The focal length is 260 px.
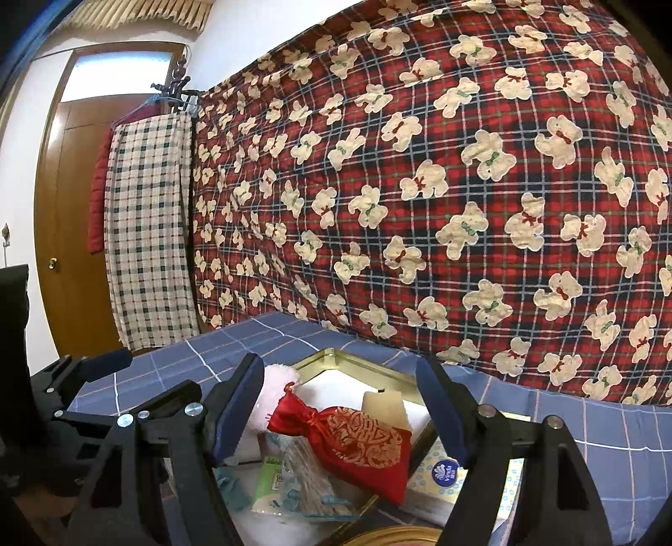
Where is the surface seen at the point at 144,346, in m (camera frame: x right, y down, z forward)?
(-0.831, 0.245, 0.852)

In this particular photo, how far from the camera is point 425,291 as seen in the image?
0.39m

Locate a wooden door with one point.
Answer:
[63, 210]

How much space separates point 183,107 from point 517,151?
1260 mm

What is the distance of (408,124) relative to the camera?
32.8cm

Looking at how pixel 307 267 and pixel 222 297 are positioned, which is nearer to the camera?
pixel 307 267

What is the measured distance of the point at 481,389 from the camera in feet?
1.05

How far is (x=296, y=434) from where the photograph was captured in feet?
0.58

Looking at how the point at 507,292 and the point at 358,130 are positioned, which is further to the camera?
the point at 358,130

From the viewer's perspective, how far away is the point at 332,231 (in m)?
0.46

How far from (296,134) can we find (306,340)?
0.44m

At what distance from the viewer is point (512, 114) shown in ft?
0.73

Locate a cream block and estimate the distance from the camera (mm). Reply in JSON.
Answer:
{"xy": [382, 403], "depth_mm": 239}

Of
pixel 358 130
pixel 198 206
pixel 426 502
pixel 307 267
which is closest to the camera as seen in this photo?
pixel 426 502

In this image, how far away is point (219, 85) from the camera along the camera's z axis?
2.120 ft

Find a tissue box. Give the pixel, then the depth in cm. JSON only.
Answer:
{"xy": [437, 479], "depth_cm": 15.1}

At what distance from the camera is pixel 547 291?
0.27 meters

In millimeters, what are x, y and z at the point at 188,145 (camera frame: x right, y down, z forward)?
(-599, -571, 784)

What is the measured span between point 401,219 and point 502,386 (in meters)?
0.30

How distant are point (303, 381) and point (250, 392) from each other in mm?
282
